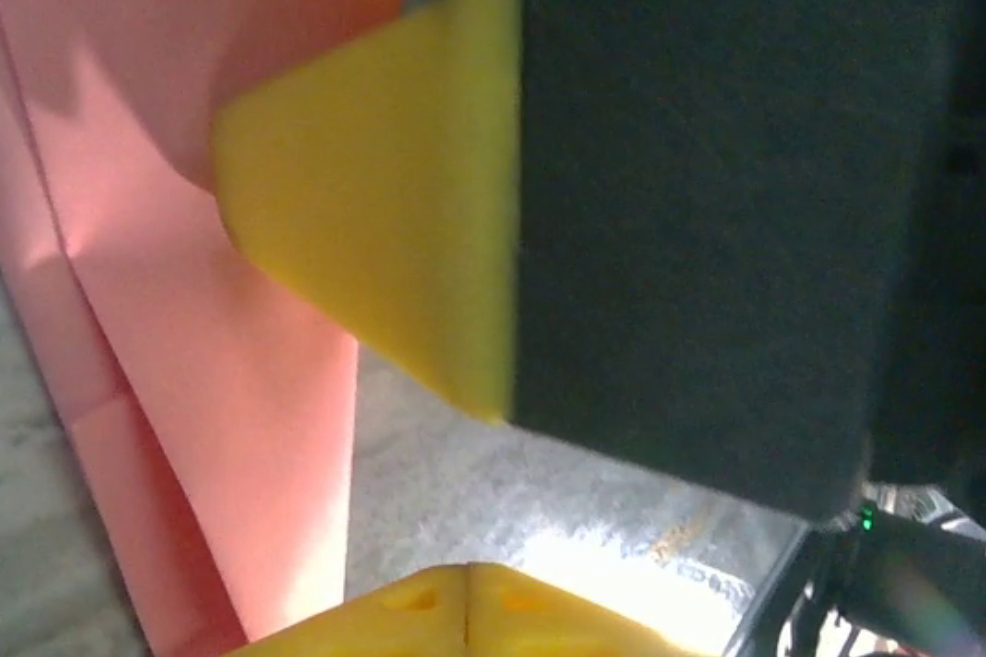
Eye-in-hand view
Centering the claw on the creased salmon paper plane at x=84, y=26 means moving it 38 millimetres to the left and 68 millimetres up.
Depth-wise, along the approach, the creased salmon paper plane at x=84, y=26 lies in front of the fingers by 9 millimetres.
